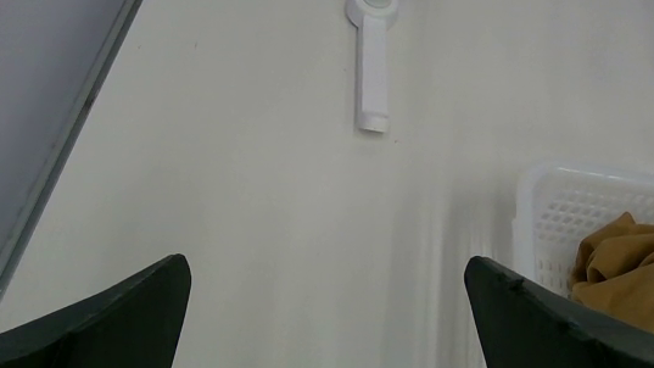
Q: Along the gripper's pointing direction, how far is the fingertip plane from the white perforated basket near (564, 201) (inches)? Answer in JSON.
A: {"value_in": 7.5}
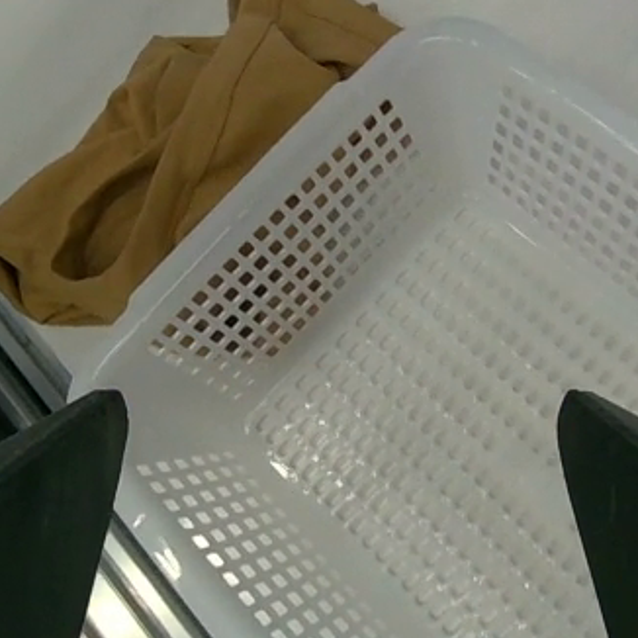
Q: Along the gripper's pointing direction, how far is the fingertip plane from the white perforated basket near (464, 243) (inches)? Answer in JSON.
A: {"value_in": 8.5}
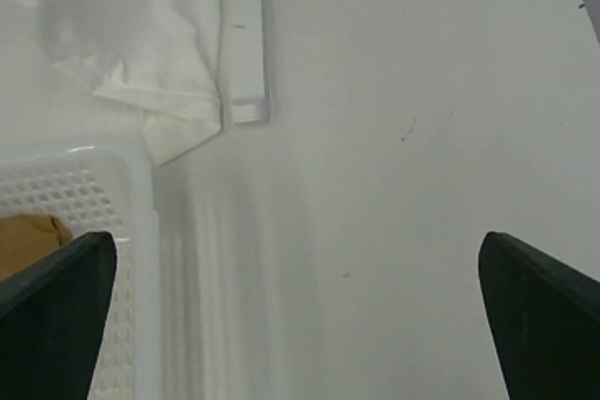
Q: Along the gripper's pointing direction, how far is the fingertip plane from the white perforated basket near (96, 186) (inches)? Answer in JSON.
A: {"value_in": 8.1}
